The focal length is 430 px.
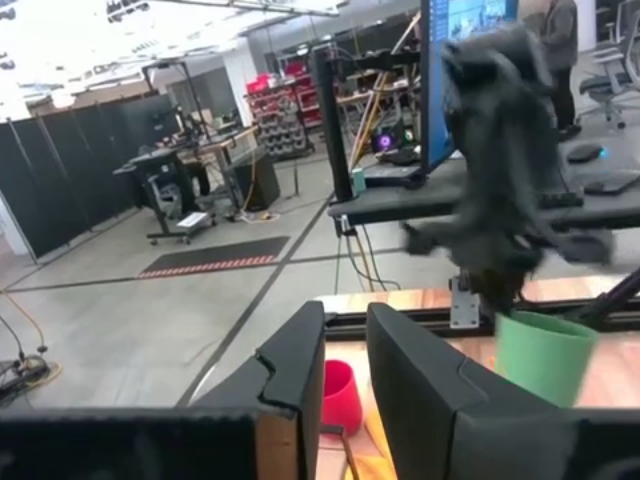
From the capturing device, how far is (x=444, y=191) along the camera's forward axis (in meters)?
1.13

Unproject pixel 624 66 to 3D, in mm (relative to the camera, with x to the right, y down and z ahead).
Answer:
(3090, -1767, 4453)

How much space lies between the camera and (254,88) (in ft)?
18.27

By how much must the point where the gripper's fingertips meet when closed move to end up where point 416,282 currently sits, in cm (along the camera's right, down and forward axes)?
(56.5, 22.9, 247.5)

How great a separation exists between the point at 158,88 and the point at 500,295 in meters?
5.89

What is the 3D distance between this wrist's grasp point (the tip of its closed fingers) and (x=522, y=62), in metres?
0.35

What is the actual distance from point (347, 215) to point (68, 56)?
17.517 ft

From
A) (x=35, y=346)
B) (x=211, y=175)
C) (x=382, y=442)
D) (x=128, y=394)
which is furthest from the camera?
(x=211, y=175)

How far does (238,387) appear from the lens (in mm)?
64

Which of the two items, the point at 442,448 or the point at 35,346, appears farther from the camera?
the point at 35,346

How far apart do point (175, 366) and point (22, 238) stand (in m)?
3.49

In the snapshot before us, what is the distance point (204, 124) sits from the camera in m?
5.18

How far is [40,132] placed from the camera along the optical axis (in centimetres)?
481.7

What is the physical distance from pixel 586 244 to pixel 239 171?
4.72 meters

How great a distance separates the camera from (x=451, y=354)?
0.08 metres

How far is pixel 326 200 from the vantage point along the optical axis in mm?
4524

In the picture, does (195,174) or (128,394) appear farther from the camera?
(195,174)

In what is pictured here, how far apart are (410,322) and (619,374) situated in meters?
0.72

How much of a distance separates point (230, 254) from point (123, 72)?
10.547ft

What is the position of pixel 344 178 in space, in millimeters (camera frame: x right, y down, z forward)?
(69, -175, 1228)

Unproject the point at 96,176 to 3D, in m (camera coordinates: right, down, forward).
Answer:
(-2.794, -0.793, 5.294)

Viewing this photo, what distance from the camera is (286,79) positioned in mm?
5534

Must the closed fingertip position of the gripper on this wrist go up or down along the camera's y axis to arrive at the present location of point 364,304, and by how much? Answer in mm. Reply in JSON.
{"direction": "down", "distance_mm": 125}

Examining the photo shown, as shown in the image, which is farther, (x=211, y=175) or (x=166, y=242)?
(x=211, y=175)

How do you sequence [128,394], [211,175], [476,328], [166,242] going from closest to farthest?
[476,328] → [128,394] → [166,242] → [211,175]

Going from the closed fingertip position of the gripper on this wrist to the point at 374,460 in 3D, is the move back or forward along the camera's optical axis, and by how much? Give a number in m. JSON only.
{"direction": "forward", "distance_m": 0.476}

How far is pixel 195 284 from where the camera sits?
3379 mm
